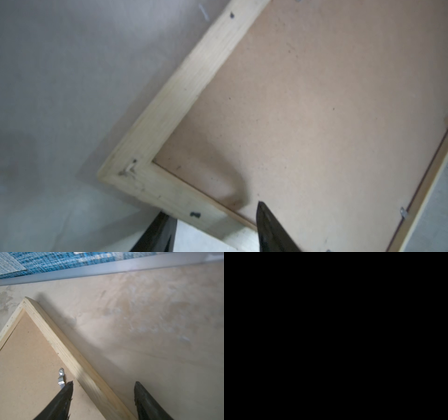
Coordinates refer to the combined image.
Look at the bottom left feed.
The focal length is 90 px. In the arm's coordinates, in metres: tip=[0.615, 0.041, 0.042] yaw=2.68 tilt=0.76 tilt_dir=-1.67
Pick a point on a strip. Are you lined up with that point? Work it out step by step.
Strip: at (60, 342)
Spot straight below the gripper: (104, 387)
Gap right in the picture ≈ -0.057 m
Gap up in the picture ≈ 0.047 m
Picture right, in the arm's axes = (cos(yaw), sin(yaw)) = (cos(2.68), sin(2.68)) = (-0.895, 0.445)
Picture up, in the arm's axes = (-sin(yaw), cos(yaw)) = (-0.445, -0.895)
Move = gap right · picture right + gap up · picture up = -0.057 · (-0.895, 0.445) + 0.047 · (-0.445, -0.895) = (0.030, -0.067) m
New position = tip + move = (0.615, 0.041) + (0.030, -0.067) = (0.645, -0.026) m
Length of the move = √(0.030² + (-0.067)²) = 0.073 m
Lined up (within 0.02 m)? 0.073 ≥ 0.02, so no
